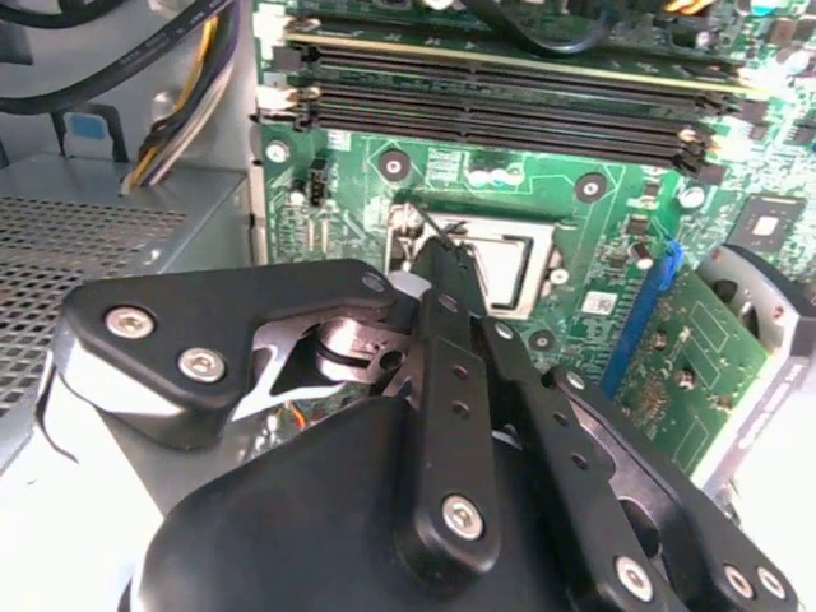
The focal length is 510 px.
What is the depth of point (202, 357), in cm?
7.3
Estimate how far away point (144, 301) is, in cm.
7.8
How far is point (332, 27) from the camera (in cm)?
14.5
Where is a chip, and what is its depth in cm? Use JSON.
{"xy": [763, 226], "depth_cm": 19.5}
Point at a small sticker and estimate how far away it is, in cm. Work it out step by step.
Pixel: (599, 302)
Edges: (583, 301), (615, 305)
Size in the image = sqrt((615 - 583)^2 + (305 - 301)^2) = 32 px
Actual size ≈ 1.4 cm
Depth = focal length * actual size / size in the image = 510 * 1.4 / 32 = 22.3 cm
